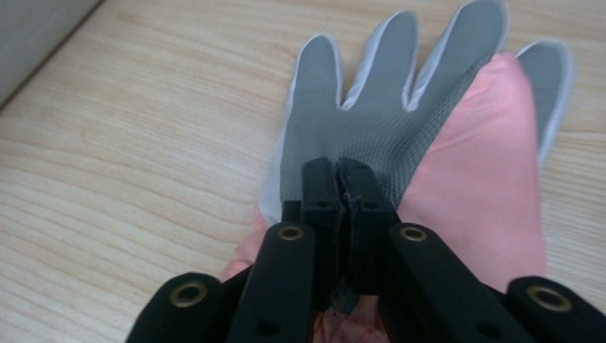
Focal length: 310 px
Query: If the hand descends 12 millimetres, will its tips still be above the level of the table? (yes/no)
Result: yes
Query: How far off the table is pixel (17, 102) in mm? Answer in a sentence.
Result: Relative to the table, the height of pixel (17, 102) is 0 millimetres.
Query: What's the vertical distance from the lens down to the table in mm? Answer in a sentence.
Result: The camera is 133 millimetres above the table.
